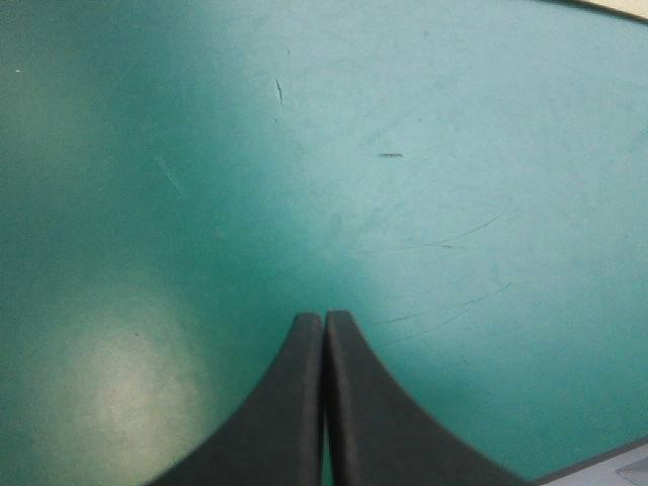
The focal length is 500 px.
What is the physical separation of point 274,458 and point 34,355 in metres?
0.16

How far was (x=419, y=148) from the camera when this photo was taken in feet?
0.63

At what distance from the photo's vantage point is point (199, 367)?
18.2 cm

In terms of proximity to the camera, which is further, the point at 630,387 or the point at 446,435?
the point at 630,387

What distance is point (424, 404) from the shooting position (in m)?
0.18

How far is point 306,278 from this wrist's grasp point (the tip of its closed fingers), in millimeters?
67

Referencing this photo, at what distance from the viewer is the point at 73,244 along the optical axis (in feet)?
0.62

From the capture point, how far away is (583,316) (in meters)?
0.18

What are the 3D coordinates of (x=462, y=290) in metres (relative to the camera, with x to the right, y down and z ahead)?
(0.052, 0.026, 0.184)

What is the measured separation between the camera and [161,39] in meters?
0.20

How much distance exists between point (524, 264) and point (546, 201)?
0.03 metres

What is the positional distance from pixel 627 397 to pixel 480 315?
0.187 ft

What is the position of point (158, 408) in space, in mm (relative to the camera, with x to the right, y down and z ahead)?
(-58, 68, 180)

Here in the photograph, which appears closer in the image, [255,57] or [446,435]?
[446,435]

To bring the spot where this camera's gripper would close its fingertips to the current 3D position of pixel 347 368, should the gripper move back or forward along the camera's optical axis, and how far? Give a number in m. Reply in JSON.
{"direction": "back", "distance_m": 0.031}

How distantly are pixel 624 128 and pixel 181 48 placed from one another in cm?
17.3

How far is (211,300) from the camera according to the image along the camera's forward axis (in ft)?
0.61

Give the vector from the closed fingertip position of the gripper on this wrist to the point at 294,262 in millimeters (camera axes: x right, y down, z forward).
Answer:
(-11, -15, 67)

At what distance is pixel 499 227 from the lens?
18.7 cm

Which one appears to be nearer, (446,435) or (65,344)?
(446,435)

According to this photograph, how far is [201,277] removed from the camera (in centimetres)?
18.6

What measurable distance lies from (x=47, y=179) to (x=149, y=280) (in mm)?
56

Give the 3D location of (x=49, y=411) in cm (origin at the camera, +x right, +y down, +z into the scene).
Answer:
(-9.7, 6.9, 18.1)

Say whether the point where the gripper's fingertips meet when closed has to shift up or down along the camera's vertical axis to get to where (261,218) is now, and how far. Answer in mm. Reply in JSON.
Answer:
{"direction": "up", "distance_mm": 31}

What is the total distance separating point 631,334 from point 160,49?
0.675 feet
